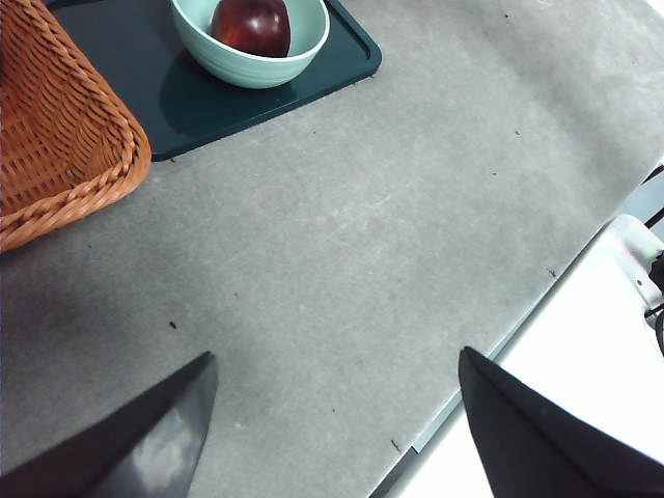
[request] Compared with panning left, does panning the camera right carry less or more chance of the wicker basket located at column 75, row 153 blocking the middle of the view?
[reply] Less.
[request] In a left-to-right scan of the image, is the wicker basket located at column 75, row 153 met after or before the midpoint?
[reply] Before.
